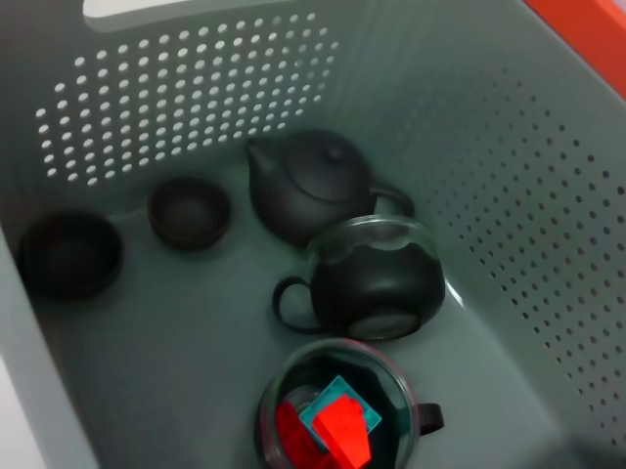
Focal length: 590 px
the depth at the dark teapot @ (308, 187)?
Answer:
13.7 inches
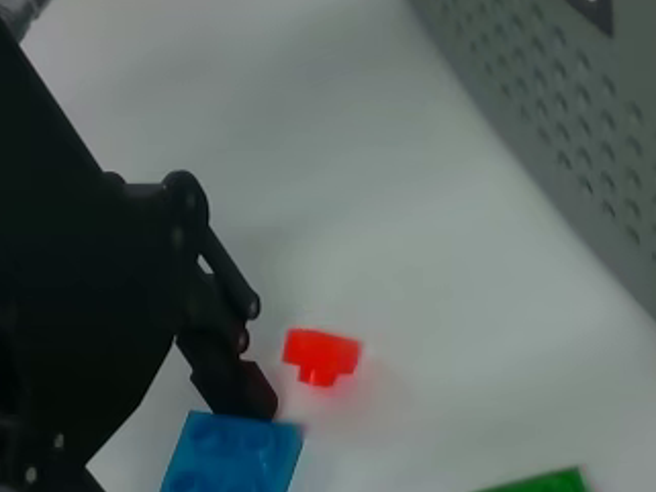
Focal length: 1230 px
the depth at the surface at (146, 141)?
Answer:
16.2 inches
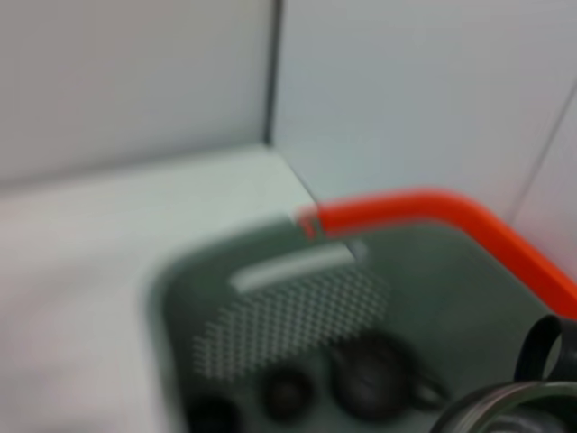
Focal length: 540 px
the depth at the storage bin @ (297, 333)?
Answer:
18.2 inches
